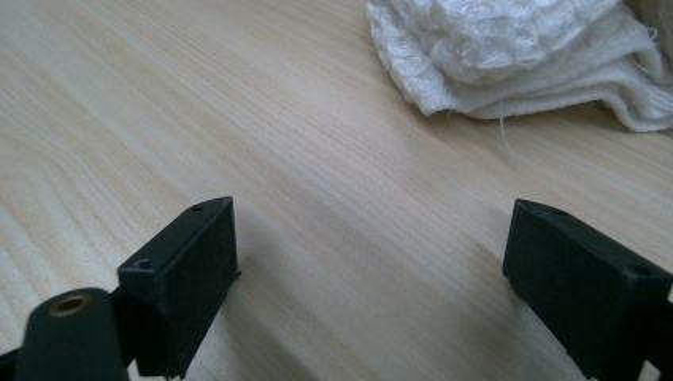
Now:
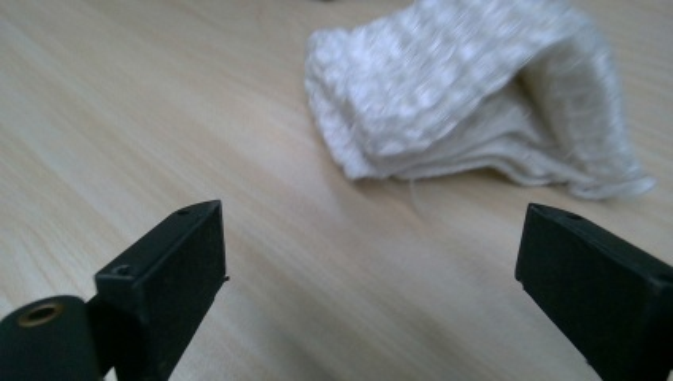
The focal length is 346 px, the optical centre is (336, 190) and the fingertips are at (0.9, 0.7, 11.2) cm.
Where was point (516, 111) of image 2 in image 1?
[643, 29]
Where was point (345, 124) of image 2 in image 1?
[419, 51]
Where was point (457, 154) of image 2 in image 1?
[564, 82]
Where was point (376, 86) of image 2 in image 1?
out of view
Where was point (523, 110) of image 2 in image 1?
[647, 30]
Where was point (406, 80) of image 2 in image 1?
out of view
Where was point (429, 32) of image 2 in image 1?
out of view
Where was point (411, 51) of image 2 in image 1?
out of view
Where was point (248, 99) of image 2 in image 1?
[296, 33]
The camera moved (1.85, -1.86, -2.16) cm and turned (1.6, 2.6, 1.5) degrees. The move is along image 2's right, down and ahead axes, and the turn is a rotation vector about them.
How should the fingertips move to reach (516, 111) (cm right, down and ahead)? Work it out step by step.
Match in image 1: (643, 29)
Lens distortion: small
Without the rotation = (643, 29) rotated by (-1.6, -2.6, -1.5) degrees = (609, 39)
Disparity in x = 609 - 516 = 93 px
Pixels from centre = 609 - 336 = 273 px
Depth = (focal length × move right - pixels from centre × move ahead) / disparity = (346 × 1.85 - 273 × (-2.16)) / 93 = (640.1 - (-589.68)) / 93 = 1229.78 / 93 = 13.2 cm
Right of the camera = (x - centre x) × depth / focal length = (516 - 336) × 13.2 / 346 = 6.9 cm
Down from the camera = (y - centre y) × depth / focal length = (111 - 190) × 13.2 / 346 = -3.0 cm
From the fingertips = (right, down, depth) - fingertips = (6.9, -3.0, 13.2) - (0.9, 0.7, 11.2) = (6.0, -3.7, 2.0) cm
Is that point where the fingertips would close? no
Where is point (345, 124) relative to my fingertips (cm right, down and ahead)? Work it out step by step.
Match in image 1: (419, 51)
Lens distortion: small
Without the rotation = (419, 51) rotated by (-1.6, -2.6, -1.5) degrees = (398, 61)
Disparity in y = 61 - 124 = -63 px
Pixels from centre = 61 - 190 = -129 px
Depth = (focal length × move down - pixels from centre × move ahead) / disparity = (346 × (-1.86) - (-129) × (-2.16)) / (-63) = (-643.56 - 278.64) / (-63) = -922.2 / (-63) = 14.6 cm
Right of the camera = (x - centre x) × depth / focal length = (345 - 336) × 14.6 / 346 = 0.4 cm
Down from the camera = (y - centre y) × depth / focal length = (124 - 190) × 14.6 / 346 = -2.8 cm
From the fingertips = (right, down, depth) - fingertips = (0.4, -2.8, 14.6) - (0.9, 0.7, 11.2) = (-0.5, -3.5, 3.4) cm
Is that point where the fingertips would close? no
